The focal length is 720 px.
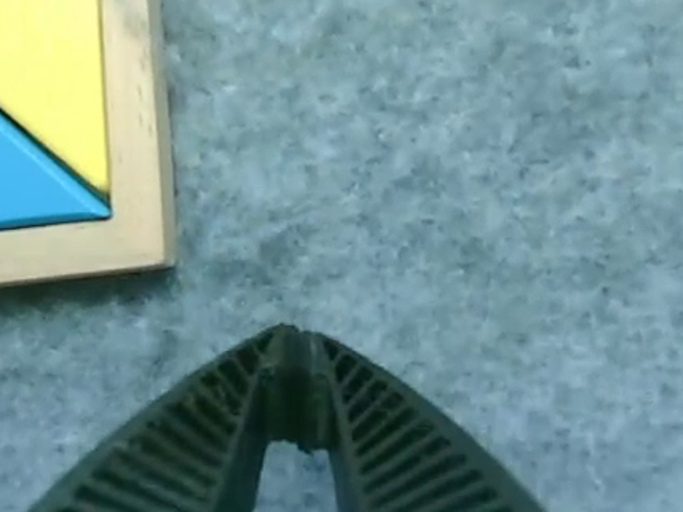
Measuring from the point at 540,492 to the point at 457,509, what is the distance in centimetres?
4.8

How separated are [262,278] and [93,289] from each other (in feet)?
0.106

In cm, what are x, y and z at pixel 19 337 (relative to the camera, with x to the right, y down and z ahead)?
(-6.1, 1.5, 13.8)

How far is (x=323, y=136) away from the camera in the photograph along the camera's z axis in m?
0.136

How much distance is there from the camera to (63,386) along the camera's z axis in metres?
0.137

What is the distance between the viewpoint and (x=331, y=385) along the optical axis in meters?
0.110

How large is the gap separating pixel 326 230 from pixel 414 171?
0.065 ft

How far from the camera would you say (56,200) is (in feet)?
0.433

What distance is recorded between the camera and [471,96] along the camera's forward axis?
0.134m

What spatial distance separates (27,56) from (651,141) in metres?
0.117

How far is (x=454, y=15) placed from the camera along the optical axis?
5.29 inches

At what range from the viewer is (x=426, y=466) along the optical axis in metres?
0.094

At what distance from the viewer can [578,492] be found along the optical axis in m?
0.128

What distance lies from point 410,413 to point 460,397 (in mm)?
29

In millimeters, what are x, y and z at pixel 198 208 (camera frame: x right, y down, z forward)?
(-27, -9, 137)

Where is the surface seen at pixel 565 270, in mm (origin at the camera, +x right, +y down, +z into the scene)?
(41, 3, 131)

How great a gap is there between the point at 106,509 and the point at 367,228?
0.219ft

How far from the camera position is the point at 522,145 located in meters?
0.133
